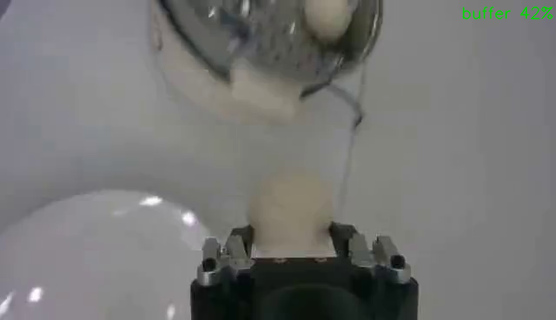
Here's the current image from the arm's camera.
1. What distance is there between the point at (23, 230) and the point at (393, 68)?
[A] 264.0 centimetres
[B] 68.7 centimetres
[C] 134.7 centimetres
[B] 68.7 centimetres
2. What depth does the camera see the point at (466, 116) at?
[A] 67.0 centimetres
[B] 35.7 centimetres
[A] 67.0 centimetres
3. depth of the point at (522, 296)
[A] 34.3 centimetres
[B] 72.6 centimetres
[B] 72.6 centimetres
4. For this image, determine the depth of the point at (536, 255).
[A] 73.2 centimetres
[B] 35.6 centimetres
[A] 73.2 centimetres
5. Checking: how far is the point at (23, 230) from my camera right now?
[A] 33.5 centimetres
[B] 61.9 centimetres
[A] 33.5 centimetres
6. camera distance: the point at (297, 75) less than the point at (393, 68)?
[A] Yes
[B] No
[A] Yes
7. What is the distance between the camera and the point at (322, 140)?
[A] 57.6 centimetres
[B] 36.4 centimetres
[A] 57.6 centimetres
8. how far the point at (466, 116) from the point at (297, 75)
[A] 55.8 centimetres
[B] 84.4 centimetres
[A] 55.8 centimetres
